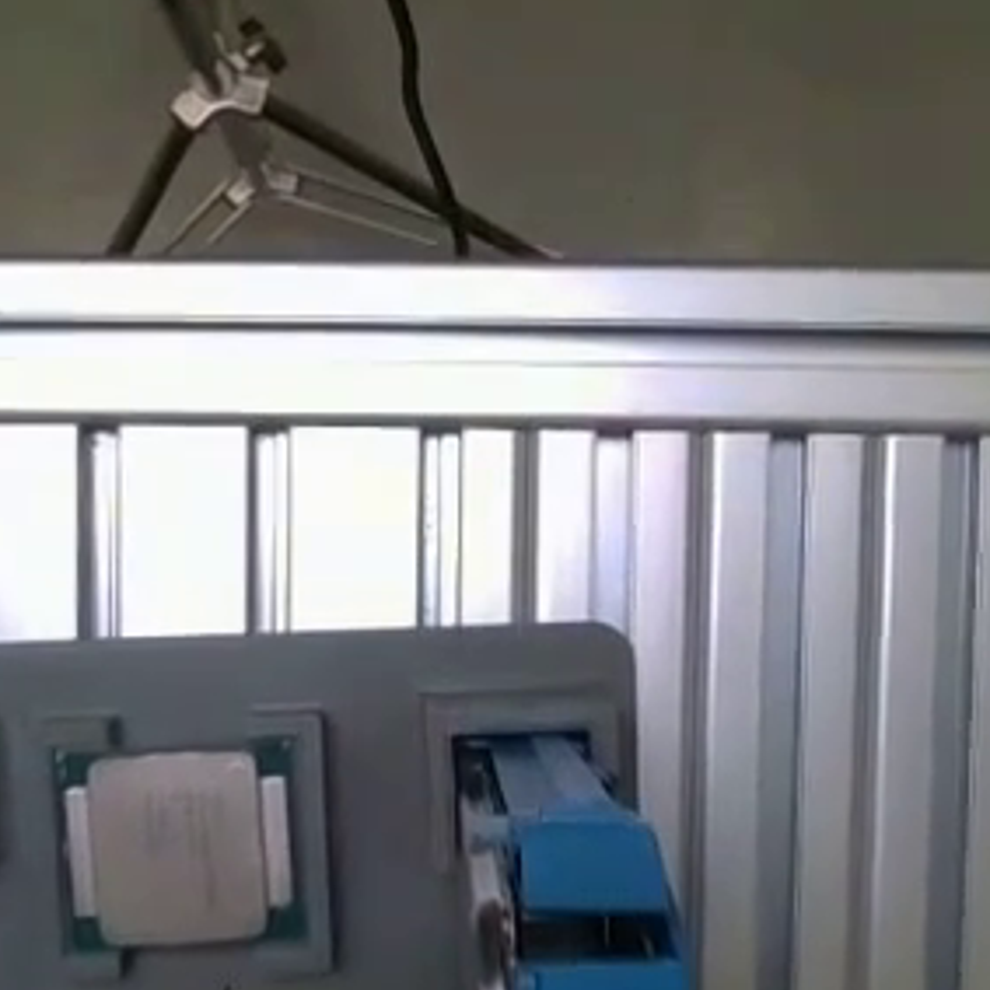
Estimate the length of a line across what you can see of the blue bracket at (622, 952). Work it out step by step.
Real size ≈ 2.0 cm
Edge pixels: (520, 963), (680, 947)
Size in pixels = √((680 - 520)² + (963 - 947)²) = 161 px
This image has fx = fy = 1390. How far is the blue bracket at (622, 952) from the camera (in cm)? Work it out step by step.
Distance from the camera = focal length · real size / size in pixels = 1390 · 2.0 / 161 = 17.3 cm
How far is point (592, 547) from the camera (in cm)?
31.8
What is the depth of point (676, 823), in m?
0.318
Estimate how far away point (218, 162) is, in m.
0.954
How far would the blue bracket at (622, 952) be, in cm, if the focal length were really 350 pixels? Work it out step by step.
Distance from the camera = focal length · real size / size in pixels = 350 · 2.0 / 161 = 4.3 cm
